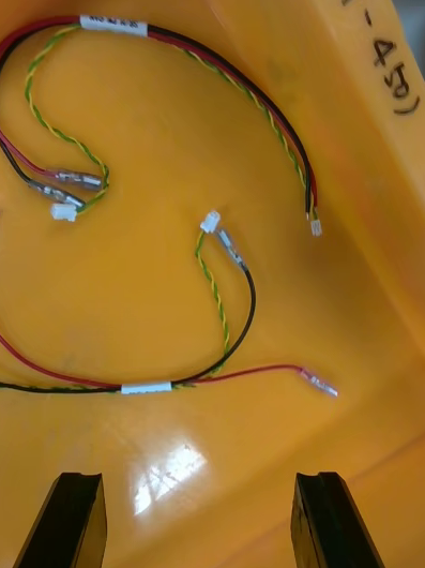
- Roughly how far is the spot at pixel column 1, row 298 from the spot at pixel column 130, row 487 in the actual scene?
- approx 11.9 cm
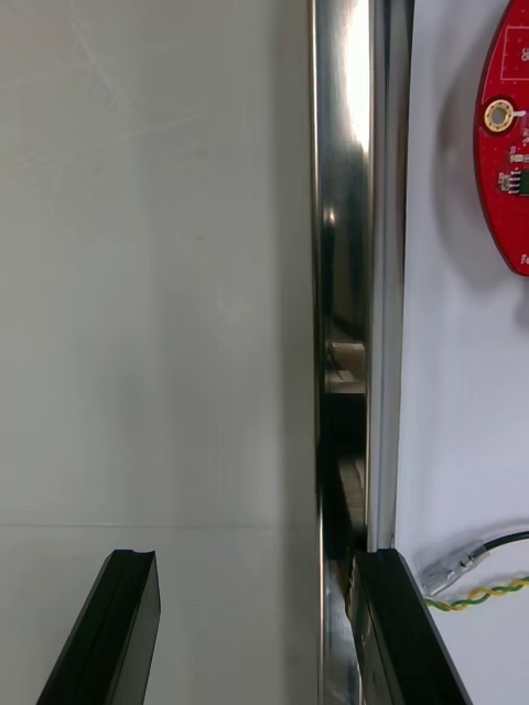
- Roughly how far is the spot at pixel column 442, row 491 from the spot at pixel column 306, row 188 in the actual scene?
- approx 9.2 cm
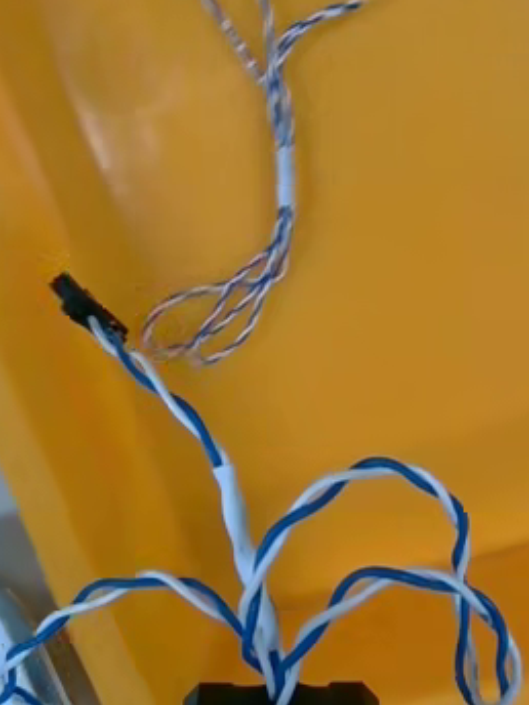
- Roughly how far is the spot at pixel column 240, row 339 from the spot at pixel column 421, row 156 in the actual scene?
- approx 8.9 cm
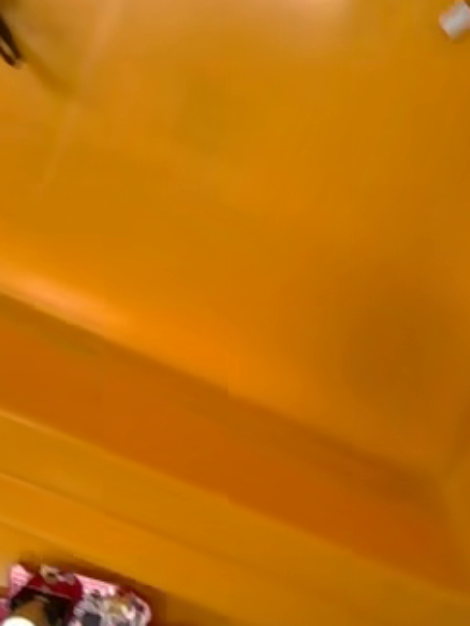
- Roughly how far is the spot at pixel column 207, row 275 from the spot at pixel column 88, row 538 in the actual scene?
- approx 8.9 cm
